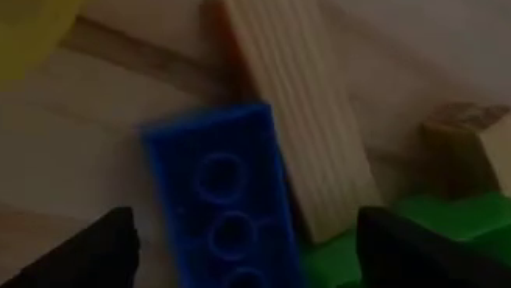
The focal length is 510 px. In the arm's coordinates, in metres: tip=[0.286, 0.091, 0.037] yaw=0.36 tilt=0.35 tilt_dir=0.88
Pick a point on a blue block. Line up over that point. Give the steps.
Blue block: pixel (211, 150)
Where the gripper would land: (215, 198)
Offset right in the picture ≈ 0.000 m
Offset up in the picture ≈ 0.013 m
Picture right, in the arm's axes = (cos(yaw), sin(yaw)) = (cos(0.36), sin(0.36)) = (0.936, 0.352)
Picture up, in the arm's axes = (-sin(yaw), cos(yaw)) = (-0.352, 0.936)
Move = offset right × picture right + offset up × picture up = 0.000 × (0.936, 0.352) + 0.013 × (-0.352, 0.936) = (-0.005, 0.012) m
Target = tip + move = (0.286, 0.091) + (-0.005, 0.012) = (0.281, 0.103) m
Distance to move = √((-0.005)² + 0.012²) = 0.013 m
Lined up to begin with (within 0.02 m)? 0.013 < 0.02, so yes
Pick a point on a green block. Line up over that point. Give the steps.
Green block: pixel (488, 221)
Where the gripper would land: (215, 198)
Offset right in the picture ≈ 0.073 m
Offset up in the picture ≈ -0.008 m
Picture right, in the arm's axes = (cos(yaw), sin(yaw)) = (cos(0.36), sin(0.36)) = (0.936, 0.352)
Picture up, in the arm's axes = (-sin(yaw), cos(yaw)) = (-0.352, 0.936)
Move = offset right × picture right + offset up × picture up = 0.073 × (0.936, 0.352) + (-0.008) × (-0.352, 0.936) = (0.071, 0.018) m
Target = tip + move = (0.286, 0.091) + (0.071, 0.018) = (0.357, 0.109) m
Distance to move = √(0.071² + 0.018²) = 0.073 m
Lined up to begin with (within 0.02 m)? 0.073 ≥ 0.02, so no
